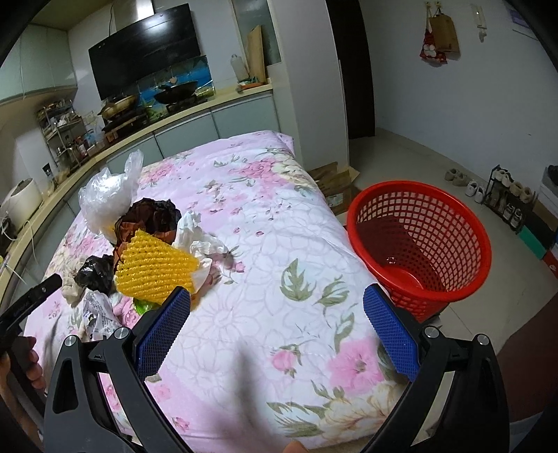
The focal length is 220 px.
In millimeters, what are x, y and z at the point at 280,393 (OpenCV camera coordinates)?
(2, 112, 115)

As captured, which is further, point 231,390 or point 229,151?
point 229,151

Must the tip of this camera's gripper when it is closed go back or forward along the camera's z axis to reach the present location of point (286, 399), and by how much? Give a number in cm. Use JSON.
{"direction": "back", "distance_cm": 1.9}

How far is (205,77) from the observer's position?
1316 millimetres

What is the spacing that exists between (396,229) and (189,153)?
534mm

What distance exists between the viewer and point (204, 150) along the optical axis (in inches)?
20.65

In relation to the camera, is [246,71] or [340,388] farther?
[246,71]

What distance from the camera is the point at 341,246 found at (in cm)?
20.6

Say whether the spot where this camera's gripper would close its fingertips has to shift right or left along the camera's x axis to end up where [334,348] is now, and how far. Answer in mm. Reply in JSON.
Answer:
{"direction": "right", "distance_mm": 40}

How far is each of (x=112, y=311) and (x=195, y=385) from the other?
120 mm

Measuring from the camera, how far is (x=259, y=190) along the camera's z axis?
0.31 m

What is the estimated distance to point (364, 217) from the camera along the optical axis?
0.29 metres

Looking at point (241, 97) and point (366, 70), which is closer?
point (241, 97)

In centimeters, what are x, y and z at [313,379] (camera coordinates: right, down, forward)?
(2.5, 10.3, 11.9)

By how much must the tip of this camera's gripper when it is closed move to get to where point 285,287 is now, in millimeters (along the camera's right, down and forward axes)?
(6, 14, 52)

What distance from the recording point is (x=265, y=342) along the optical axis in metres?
0.15

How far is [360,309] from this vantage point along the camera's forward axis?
15.4 centimetres

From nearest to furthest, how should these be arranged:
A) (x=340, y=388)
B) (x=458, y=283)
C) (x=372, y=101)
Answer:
(x=340, y=388) → (x=458, y=283) → (x=372, y=101)

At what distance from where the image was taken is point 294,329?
152 millimetres

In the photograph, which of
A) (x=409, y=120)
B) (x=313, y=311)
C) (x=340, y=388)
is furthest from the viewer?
(x=409, y=120)

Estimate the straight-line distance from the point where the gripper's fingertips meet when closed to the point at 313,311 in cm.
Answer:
5.1

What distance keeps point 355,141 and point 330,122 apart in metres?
1.21

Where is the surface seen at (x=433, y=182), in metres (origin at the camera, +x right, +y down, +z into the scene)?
(1.219, -0.361, 1.323)

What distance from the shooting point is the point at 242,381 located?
12.5 cm

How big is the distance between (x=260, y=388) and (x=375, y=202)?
278mm

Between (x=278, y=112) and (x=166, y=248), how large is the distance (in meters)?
1.24

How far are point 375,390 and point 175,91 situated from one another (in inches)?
58.97
